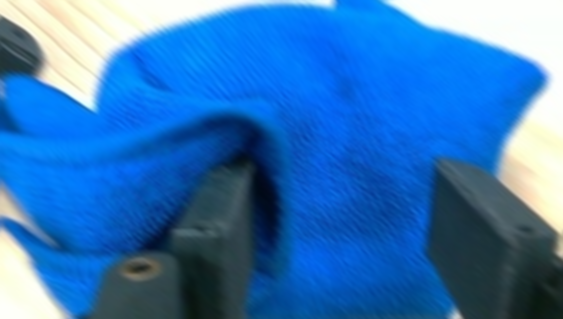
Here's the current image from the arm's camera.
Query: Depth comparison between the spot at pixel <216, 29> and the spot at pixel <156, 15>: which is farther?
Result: The spot at pixel <156, 15>.
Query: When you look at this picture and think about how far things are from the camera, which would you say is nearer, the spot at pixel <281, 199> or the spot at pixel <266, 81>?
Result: The spot at pixel <281, 199>.
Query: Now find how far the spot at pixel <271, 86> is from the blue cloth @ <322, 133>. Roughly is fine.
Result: Approx. 2 cm.
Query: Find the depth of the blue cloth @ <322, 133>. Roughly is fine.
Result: Approx. 14 cm.
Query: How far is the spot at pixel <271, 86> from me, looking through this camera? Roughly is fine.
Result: Approx. 14 cm.
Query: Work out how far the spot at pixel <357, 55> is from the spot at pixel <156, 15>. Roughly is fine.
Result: Approx. 12 cm.
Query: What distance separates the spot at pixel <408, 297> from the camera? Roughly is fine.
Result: Approx. 11 cm.
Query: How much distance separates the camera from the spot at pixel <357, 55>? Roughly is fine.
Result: Approx. 14 cm.
